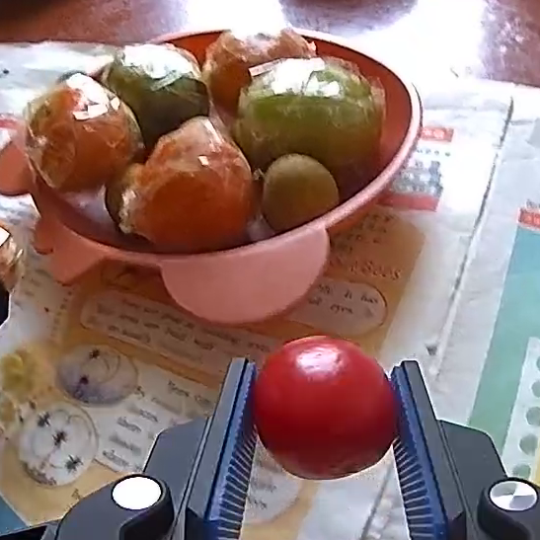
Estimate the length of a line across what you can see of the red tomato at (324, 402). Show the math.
Actual size ≈ 2.7 cm
Endpoints: (324, 337), (324, 479)
Size in the image = 479 - 337 = 142 px
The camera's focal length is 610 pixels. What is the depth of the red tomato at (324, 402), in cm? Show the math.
Distance from the camera = focal length * actual size / size in the image = 610 * 2.7 / 142 = 11.6 cm
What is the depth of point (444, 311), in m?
0.176
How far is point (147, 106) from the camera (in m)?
0.218
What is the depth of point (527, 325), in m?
0.168
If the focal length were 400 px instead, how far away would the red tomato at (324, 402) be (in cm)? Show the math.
Distance from the camera = focal length * actual size / size in the image = 400 * 2.7 / 142 = 7.6 cm
